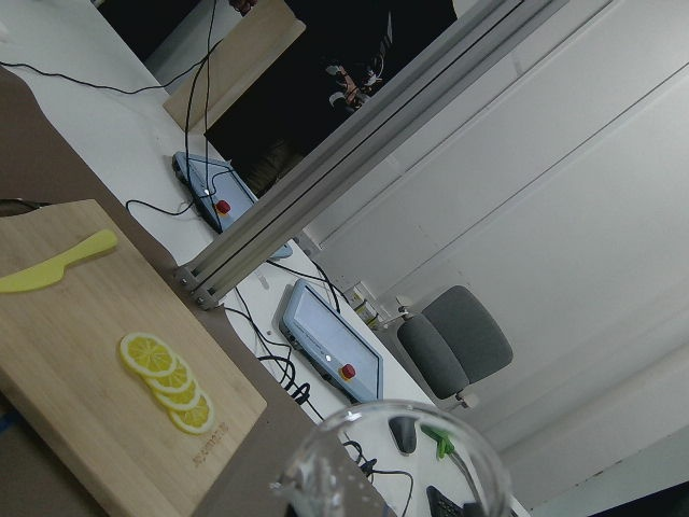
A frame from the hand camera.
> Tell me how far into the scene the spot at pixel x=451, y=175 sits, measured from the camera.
Depth: 243.2 cm.
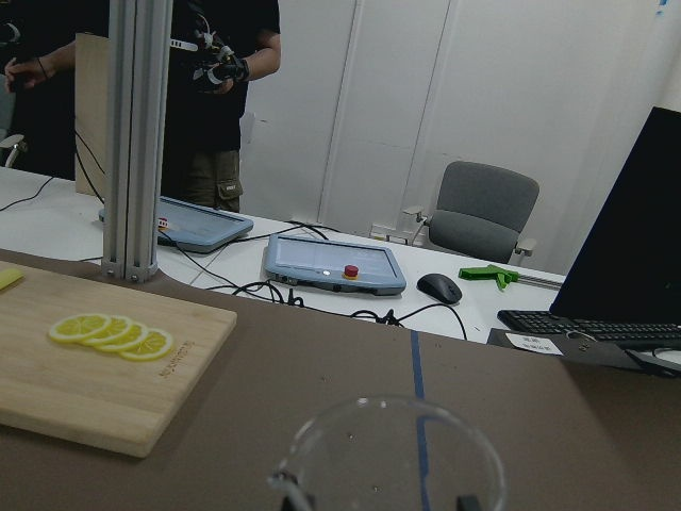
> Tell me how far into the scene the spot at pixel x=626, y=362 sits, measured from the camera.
Depth: 77.9 cm.
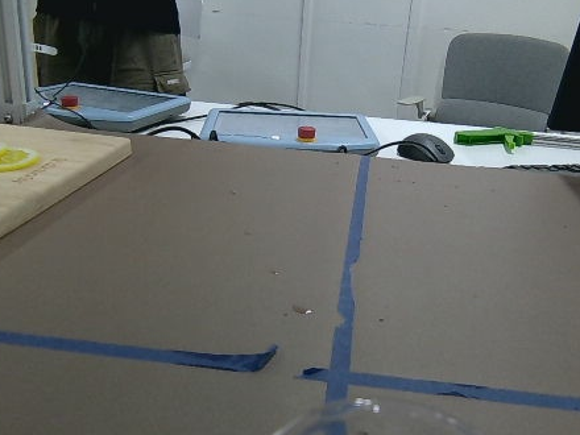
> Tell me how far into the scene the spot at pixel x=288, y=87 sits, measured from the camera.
Depth: 256.2 cm.
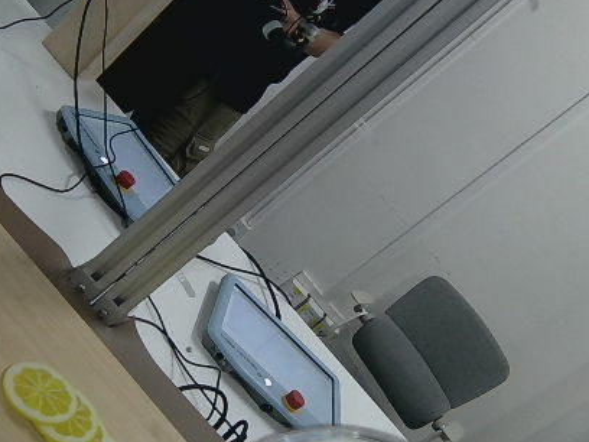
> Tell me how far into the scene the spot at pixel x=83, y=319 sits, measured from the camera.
Depth: 59.7 cm.
